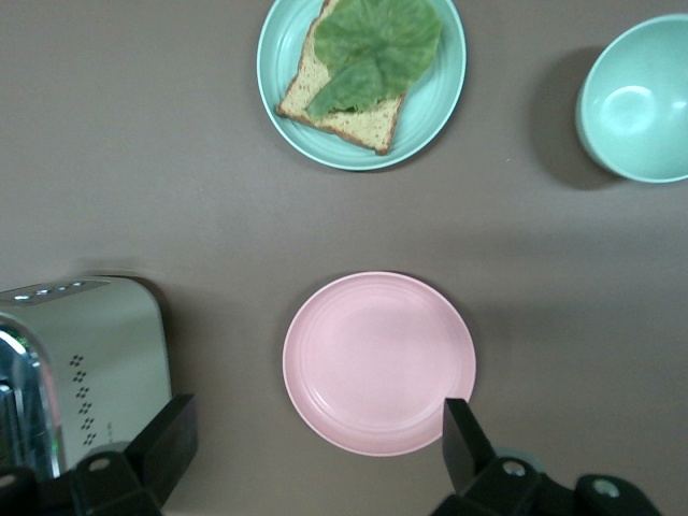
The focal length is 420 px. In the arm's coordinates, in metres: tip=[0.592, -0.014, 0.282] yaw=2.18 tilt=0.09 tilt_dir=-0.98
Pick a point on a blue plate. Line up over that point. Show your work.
Blue plate: pixel (431, 101)
Where the gripper would land: (362, 298)
Offset right in the image ≈ 0.071 m
Offset up in the image ≈ 0.197 m
Image right, in the arm's axes = (cos(yaw), sin(yaw)) = (cos(2.18), sin(2.18)) = (-0.572, 0.820)
Image up, in the arm's axes = (-sin(yaw), cos(yaw)) = (-0.820, -0.572)
Move = offset right × image right + offset up × image up = 0.071 × (-0.572, 0.820) + 0.197 × (-0.820, -0.572) = (-0.202, -0.054) m
Target = tip + move = (0.592, -0.014) + (-0.202, -0.054) = (0.390, -0.068) m
Length of the move = √((-0.202)² + (-0.054)²) = 0.209 m
Lined up to begin with (within 0.02 m)? 0.209 ≥ 0.02, so no
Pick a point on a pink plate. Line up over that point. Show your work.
Pink plate: pixel (378, 348)
Where the gripper would land: (362, 298)
Offset right in the image ≈ 0.017 m
Offset up in the image ≈ -0.057 m
Image right, in the arm's axes = (cos(yaw), sin(yaw)) = (cos(2.18), sin(2.18)) = (-0.572, 0.820)
Image up, in the arm's axes = (-sin(yaw), cos(yaw)) = (-0.820, -0.572)
Move = offset right × image right + offset up × image up = 0.017 × (-0.572, 0.820) + (-0.057) × (-0.820, -0.572) = (0.037, 0.047) m
Target = tip + move = (0.592, -0.014) + (0.037, 0.047) = (0.629, 0.033) m
Length of the move = √(0.037² + 0.047²) = 0.060 m
Lined up to begin with (within 0.02 m)? 0.060 ≥ 0.02, so no
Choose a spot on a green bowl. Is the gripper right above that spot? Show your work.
Green bowl: pixel (631, 110)
Where the gripper would land: (362, 298)
Offset right in the image ≈ 0.257 m
Offset up in the image ≈ 0.181 m
Image right, in the arm's axes = (cos(yaw), sin(yaw)) = (cos(2.18), sin(2.18)) = (-0.572, 0.820)
Image up, in the arm's axes = (-sin(yaw), cos(yaw)) = (-0.820, -0.572)
Move = offset right × image right + offset up × image up = 0.257 × (-0.572, 0.820) + 0.181 × (-0.820, -0.572) = (-0.295, 0.107) m
Target = tip + move = (0.592, -0.014) + (-0.295, 0.107) = (0.297, 0.093) m
Length of the move = √((-0.295)² + 0.107²) = 0.314 m
Lined up (within 0.02 m)? 0.314 ≥ 0.02, so no
